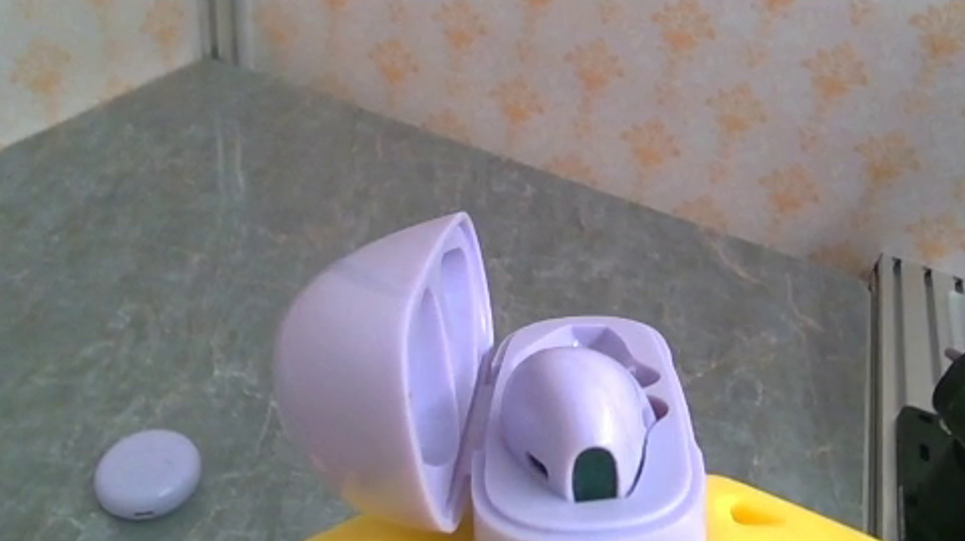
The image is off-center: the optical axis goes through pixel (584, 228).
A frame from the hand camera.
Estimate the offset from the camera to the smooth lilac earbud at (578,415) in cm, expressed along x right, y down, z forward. 0.0, 1.5, 6.1
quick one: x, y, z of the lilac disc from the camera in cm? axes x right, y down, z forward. -22.3, 12.5, 40.2
